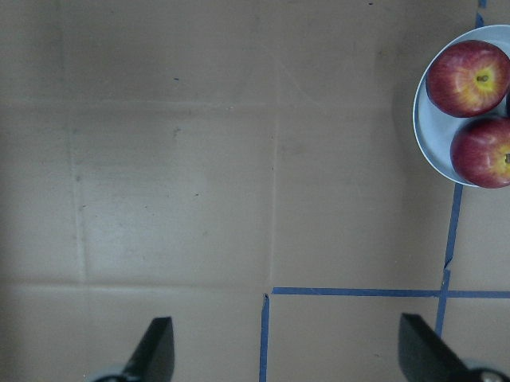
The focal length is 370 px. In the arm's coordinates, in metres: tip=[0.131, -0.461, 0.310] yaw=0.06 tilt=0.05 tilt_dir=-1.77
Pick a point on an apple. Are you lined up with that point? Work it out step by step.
Apple: pixel (468, 77)
Going straight down, the gripper lands at: (270, 201)
Error right in the picture ≈ 0.198 m
Error up in the picture ≈ 0.137 m
Picture right, in the arm's axes = (cos(yaw), sin(yaw)) = (cos(0.06), sin(0.06)) = (0.998, 0.060)
Picture up, in the arm's axes = (-sin(yaw), cos(yaw)) = (-0.060, 0.998)
Move = error right · picture right + error up · picture up = 0.198 · (0.998, 0.060) + 0.137 · (-0.060, 0.998) = (0.189, 0.149) m
Goal = tip + move = (0.131, -0.461) + (0.189, 0.149) = (0.320, -0.312) m
Distance to move = √(0.189² + 0.149²) = 0.241 m
Lined up (within 0.02 m)? 0.241 ≥ 0.02, so no
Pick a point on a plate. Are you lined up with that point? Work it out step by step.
Plate: pixel (436, 127)
Going straight down, the gripper lands at: (270, 201)
Error right in the picture ≈ 0.198 m
Error up in the picture ≈ 0.089 m
Picture right, in the arm's axes = (cos(yaw), sin(yaw)) = (cos(0.06), sin(0.06)) = (0.998, 0.060)
Picture up, in the arm's axes = (-sin(yaw), cos(yaw)) = (-0.060, 0.998)
Move = error right · picture right + error up · picture up = 0.198 · (0.998, 0.060) + 0.089 · (-0.060, 0.998) = (0.192, 0.101) m
Goal = tip + move = (0.131, -0.461) + (0.192, 0.101) = (0.323, -0.360) m
Distance to move = √(0.192² + 0.101²) = 0.217 m
Lined up (within 0.02 m)? 0.217 ≥ 0.02, so no
